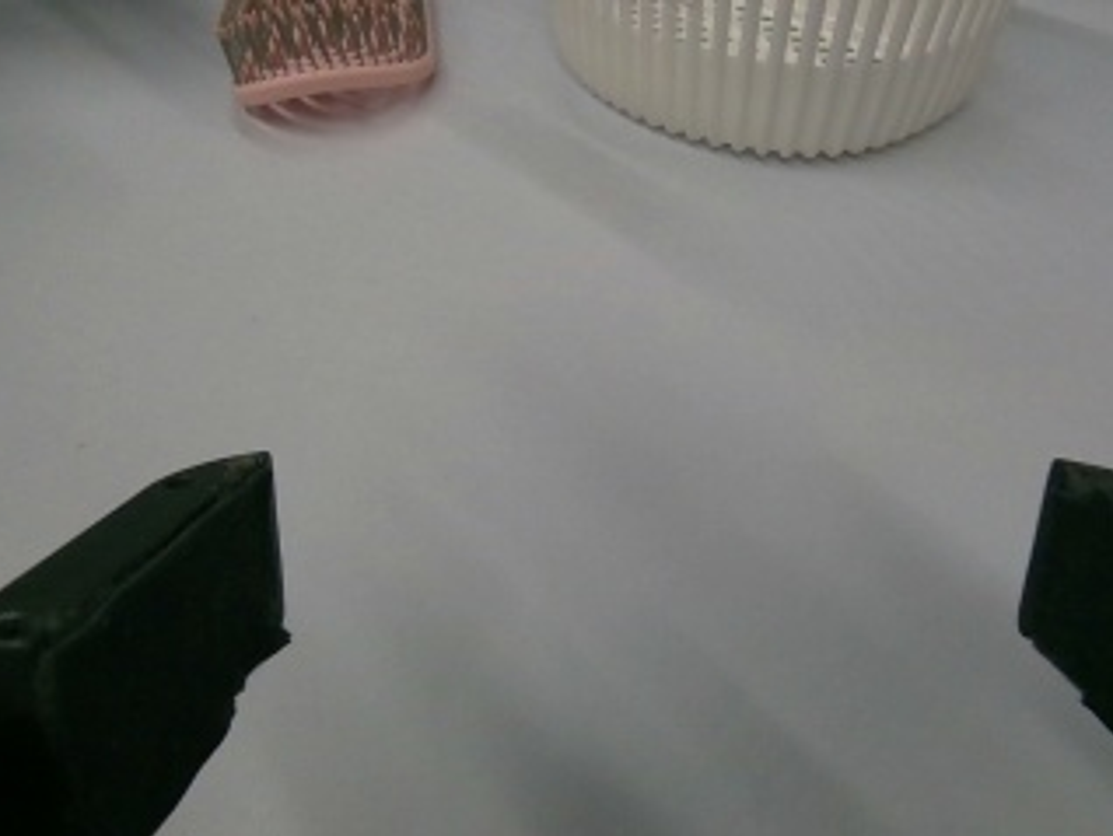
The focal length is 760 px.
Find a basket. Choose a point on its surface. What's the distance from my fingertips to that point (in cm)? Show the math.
Where the fingertips would meet: at (633, 463), depth ≈ 11.2 cm
Basket: at (771, 78), depth ≈ 20.8 cm
Ahead = object depth - fingertip depth = 20.8 - 11.2 = 9.6 cm
Right of the fingertips ≈ 4.6 cm
Down from the fingertips ≈ -10.0 cm
Straight-line distance = √(ahead² + right² + down²) = √(9.6² + 4.6² + (-10.0)²) = 14.6 cm
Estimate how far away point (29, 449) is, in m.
0.180
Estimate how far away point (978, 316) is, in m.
0.187
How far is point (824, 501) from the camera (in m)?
0.157
